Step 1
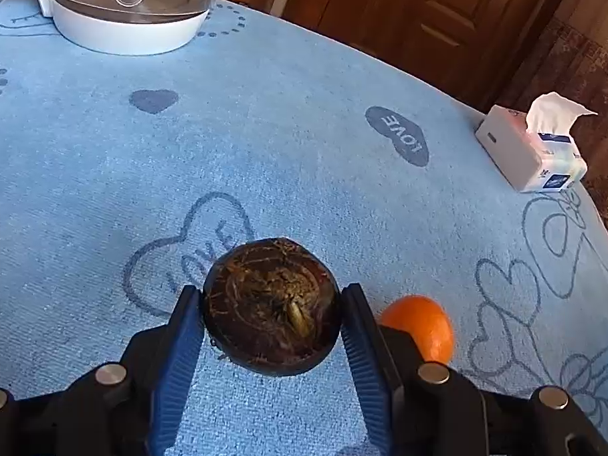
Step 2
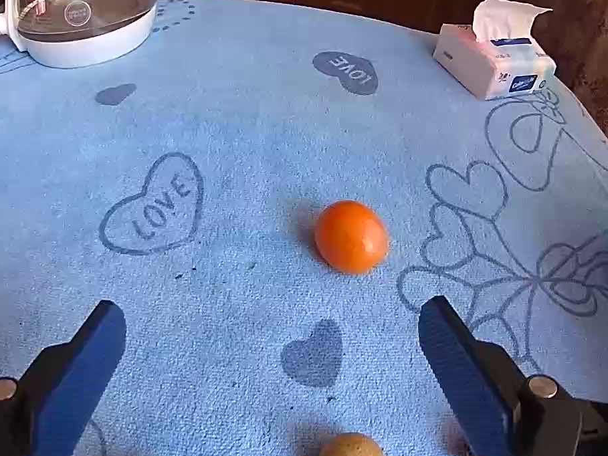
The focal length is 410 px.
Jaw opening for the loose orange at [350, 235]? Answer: 42 mm
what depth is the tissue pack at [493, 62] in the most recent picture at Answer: 353 mm
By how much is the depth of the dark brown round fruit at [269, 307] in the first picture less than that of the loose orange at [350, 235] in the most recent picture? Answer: 105 mm
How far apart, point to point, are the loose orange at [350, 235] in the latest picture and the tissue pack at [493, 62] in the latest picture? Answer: 275 mm
